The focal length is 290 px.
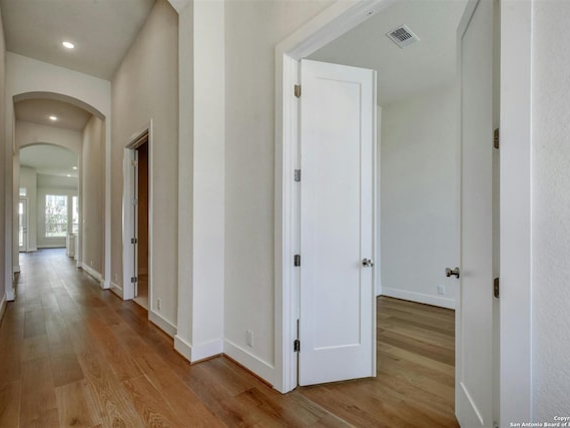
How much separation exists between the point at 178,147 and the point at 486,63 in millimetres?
2411

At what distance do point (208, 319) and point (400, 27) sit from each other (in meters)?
3.34

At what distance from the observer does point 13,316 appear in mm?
3528

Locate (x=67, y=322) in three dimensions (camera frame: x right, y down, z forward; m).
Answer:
(-2.59, 1.28, 3.31)

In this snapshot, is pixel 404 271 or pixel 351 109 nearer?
pixel 351 109

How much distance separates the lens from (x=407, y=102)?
4.56 metres

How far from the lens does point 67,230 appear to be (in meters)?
12.3

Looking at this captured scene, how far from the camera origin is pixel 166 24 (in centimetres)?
318

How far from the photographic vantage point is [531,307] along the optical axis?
3.55 feet

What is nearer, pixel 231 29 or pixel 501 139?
pixel 501 139

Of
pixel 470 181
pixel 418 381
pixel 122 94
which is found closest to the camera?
pixel 470 181

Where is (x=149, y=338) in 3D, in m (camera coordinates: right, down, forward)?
(-1.41, 1.29, 2.93)

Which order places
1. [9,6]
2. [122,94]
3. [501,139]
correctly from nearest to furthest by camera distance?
[501,139]
[9,6]
[122,94]

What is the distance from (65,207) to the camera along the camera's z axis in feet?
44.4

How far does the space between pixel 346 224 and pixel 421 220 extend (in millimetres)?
2696

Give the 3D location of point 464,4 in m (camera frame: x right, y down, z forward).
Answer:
(1.57, -1.83, 2.57)

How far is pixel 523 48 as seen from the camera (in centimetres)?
110

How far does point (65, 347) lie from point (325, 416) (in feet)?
8.20

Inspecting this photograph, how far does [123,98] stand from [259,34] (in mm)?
3142

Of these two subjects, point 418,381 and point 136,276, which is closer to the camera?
point 418,381

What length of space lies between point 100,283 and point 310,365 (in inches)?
191

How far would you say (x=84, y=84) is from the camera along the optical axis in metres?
4.72

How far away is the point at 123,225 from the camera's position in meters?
4.21
